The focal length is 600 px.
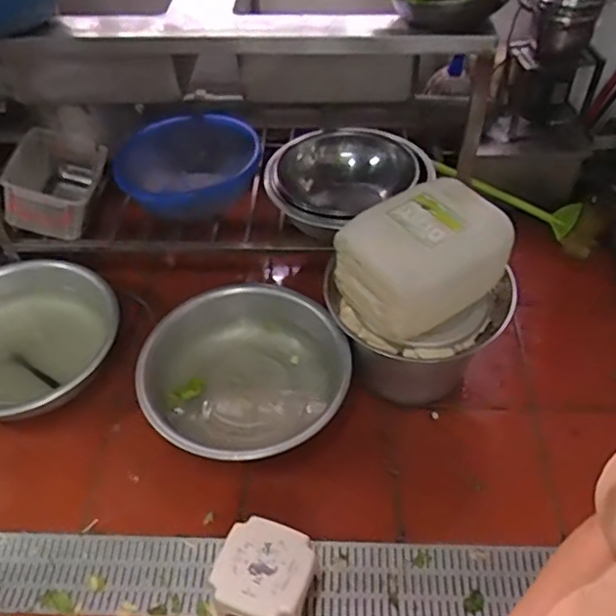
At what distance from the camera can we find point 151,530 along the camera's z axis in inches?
59.45

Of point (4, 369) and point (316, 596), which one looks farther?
point (4, 369)

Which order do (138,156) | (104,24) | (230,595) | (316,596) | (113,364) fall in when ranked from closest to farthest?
(230,595)
(316,596)
(104,24)
(113,364)
(138,156)

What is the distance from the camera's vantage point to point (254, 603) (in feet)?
4.037

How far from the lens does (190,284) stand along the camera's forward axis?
2369 millimetres

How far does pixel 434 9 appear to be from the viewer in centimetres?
138.2

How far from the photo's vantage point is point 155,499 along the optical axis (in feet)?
5.089

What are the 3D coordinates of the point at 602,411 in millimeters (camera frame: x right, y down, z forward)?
(897, 316, 1785)

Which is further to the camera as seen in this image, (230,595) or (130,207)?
(130,207)

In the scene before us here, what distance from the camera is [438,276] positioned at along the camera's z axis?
1.436m

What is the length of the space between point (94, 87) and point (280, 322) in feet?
2.844

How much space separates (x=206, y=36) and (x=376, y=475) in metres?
1.209

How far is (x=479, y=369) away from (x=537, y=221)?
58.8cm

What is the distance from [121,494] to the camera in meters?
1.562

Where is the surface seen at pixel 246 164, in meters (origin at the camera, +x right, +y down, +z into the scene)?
(-0.206, -0.476, 2.059)

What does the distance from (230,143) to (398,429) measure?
1.097 metres

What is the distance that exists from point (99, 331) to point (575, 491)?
4.723 feet

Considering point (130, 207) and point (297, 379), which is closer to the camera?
point (297, 379)

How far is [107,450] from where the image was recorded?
163.6cm

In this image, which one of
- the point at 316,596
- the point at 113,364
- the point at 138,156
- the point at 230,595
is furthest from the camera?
the point at 138,156

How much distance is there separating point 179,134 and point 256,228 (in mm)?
390

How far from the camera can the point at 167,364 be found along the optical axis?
175.0cm

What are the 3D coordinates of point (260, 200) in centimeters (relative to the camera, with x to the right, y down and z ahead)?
(-15.6, -34.6, 199.8)
